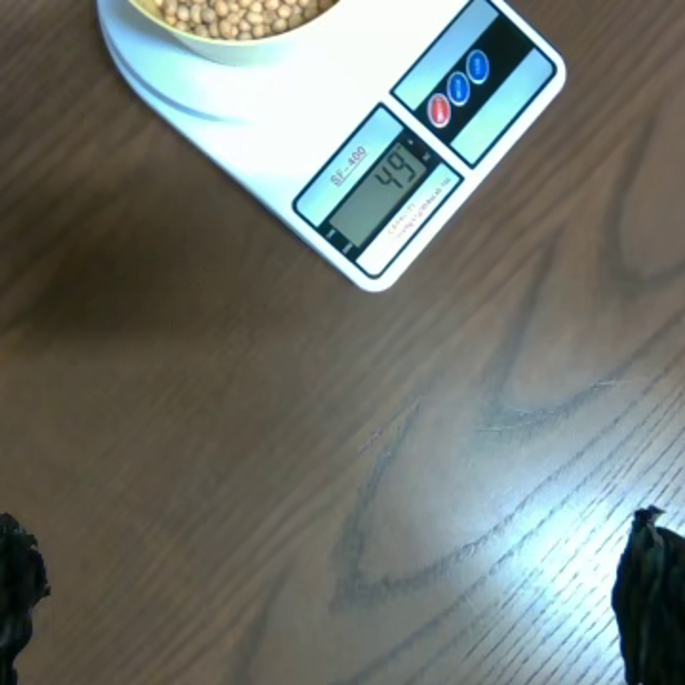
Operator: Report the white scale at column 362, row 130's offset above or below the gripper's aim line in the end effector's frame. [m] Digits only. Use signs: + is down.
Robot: -0.034
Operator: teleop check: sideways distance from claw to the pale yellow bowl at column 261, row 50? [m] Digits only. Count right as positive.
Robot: -0.028
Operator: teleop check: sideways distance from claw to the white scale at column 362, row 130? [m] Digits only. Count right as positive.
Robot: 0.015
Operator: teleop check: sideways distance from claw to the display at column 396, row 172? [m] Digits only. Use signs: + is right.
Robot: 0.032
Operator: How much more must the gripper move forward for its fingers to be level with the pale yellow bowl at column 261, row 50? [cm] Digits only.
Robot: 20.7
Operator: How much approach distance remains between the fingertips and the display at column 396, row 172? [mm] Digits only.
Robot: 234
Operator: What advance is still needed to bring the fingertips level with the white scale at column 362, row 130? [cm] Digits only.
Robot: 24.1
